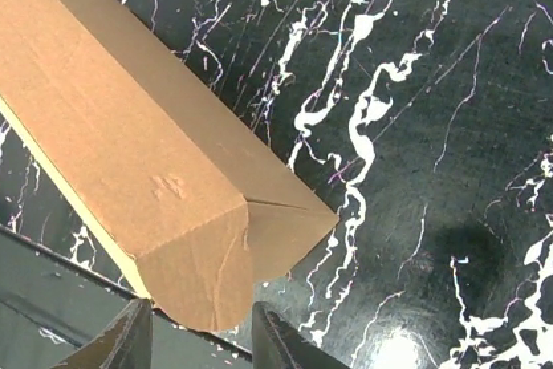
Question: From the tips of the fingers, how far forward along the approach axis is the box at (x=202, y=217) (centimetres)?
Answer: 5 centimetres

